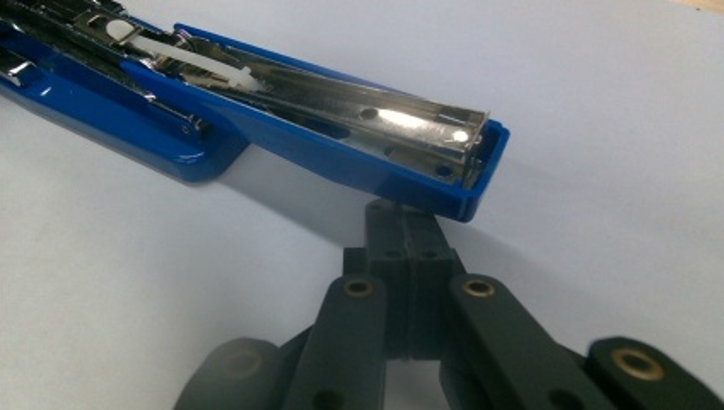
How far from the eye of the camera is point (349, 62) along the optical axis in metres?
0.16

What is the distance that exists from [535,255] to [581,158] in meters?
0.05

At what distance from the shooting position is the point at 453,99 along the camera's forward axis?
0.15m

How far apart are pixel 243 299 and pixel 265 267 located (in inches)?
0.44

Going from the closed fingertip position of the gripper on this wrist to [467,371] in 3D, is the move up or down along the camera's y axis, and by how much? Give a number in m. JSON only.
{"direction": "down", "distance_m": 0.023}

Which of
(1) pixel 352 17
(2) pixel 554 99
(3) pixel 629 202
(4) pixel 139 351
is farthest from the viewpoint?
(1) pixel 352 17

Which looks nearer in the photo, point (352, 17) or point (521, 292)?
point (521, 292)

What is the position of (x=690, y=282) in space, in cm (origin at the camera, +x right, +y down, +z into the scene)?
(9.6, 2.3, 10.8)

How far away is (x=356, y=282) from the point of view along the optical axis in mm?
71

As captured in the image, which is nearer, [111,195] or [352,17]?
[111,195]

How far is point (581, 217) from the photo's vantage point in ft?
0.39

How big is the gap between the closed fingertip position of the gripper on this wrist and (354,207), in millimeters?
16

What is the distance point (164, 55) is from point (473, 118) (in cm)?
9.6

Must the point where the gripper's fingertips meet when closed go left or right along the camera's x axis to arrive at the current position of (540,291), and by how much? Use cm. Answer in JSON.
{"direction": "right", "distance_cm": 4.3}

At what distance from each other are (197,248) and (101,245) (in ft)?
0.10

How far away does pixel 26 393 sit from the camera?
0.09 meters

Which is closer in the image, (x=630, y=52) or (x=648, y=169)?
(x=648, y=169)

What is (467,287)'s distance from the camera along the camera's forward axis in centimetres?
6.9

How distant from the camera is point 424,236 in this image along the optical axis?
0.08m

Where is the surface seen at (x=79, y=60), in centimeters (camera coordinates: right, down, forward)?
(-9.9, -5.0, 12.9)

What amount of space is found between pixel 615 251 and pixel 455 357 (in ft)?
0.25

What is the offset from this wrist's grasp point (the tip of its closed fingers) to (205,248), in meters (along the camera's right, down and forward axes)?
(-0.057, 0.007, 0.003)

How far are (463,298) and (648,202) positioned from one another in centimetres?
9.8

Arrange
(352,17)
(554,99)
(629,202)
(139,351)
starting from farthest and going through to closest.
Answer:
(352,17) → (554,99) → (629,202) → (139,351)

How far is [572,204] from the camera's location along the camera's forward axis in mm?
123

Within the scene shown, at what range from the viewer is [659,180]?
0.418 ft

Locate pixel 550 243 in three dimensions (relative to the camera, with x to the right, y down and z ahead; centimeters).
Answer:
(5.9, 1.2, 11.5)
